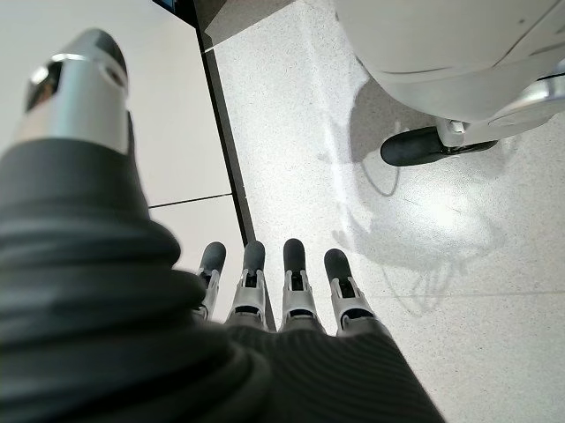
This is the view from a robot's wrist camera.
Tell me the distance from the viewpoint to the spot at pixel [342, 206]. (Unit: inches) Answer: 24.7 inches
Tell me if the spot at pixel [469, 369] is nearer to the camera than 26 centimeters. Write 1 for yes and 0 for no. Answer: 0
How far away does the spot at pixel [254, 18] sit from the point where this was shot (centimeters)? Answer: 68.2 centimeters
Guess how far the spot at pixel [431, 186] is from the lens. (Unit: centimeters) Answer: 54.7 centimeters
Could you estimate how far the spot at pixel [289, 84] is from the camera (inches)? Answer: 25.9 inches
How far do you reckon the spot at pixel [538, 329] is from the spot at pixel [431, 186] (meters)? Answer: 0.306 meters
